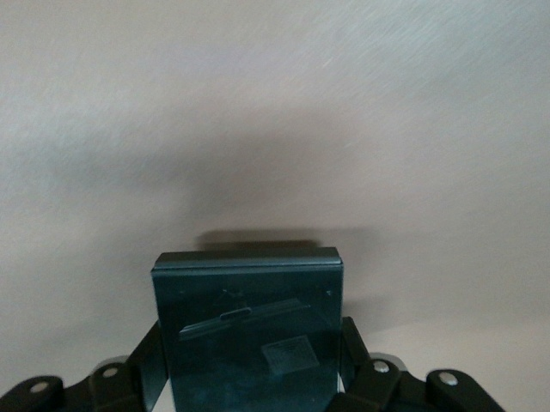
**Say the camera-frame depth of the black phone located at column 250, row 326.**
12.8cm

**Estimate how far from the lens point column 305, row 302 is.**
12.6cm

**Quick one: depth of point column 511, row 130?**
13.0cm

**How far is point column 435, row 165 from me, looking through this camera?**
13.5cm

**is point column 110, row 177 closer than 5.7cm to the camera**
no

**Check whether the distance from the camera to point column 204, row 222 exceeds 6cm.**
yes

